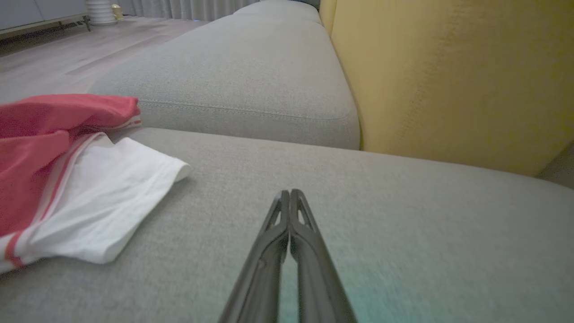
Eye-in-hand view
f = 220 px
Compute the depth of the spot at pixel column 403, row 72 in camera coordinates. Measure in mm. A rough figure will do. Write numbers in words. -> three hundred twenty-nine millimetres
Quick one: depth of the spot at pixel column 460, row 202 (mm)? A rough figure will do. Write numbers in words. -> one hundred ninety-seven millimetres
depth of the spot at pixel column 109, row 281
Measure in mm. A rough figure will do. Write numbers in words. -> one hundred fourteen millimetres
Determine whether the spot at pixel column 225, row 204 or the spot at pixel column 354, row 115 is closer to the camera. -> the spot at pixel column 225, row 204
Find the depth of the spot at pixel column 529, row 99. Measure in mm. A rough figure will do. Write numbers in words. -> two hundred seventy-seven millimetres
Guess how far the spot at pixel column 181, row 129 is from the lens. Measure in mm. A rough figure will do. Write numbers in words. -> three hundred ninety-three millimetres
